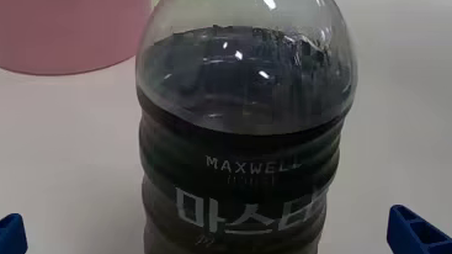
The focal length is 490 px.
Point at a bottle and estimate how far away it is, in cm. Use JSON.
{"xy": [245, 147], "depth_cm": 13.1}
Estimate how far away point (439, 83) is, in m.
0.388
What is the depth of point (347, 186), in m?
0.282
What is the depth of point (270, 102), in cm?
12.7
